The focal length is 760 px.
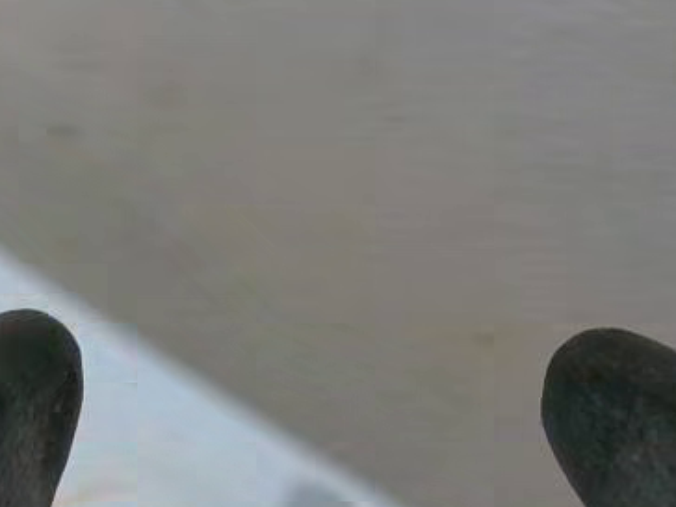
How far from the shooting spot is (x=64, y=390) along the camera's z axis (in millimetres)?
92

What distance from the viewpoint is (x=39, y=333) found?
91mm

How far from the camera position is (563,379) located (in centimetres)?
10.2

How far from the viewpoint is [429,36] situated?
0.316 m

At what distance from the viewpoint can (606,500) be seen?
9.2cm

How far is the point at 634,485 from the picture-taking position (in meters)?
0.086

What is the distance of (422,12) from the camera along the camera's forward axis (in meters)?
0.314

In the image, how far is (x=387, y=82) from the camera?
333mm

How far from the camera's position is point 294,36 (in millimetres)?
350
